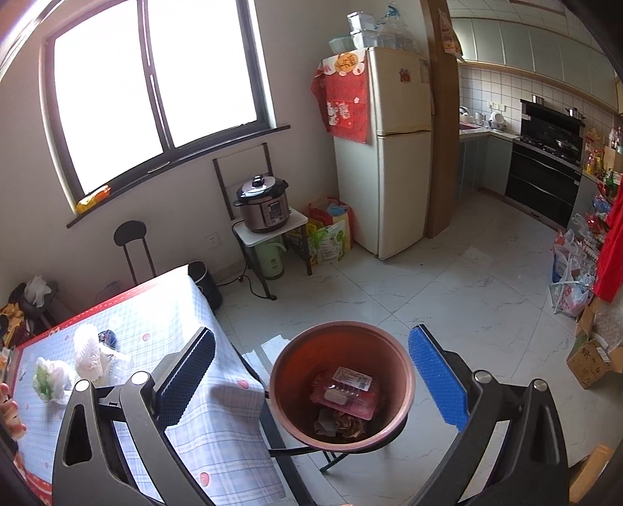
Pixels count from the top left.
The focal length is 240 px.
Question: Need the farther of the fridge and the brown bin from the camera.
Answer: The fridge

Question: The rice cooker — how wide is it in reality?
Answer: 292 millimeters

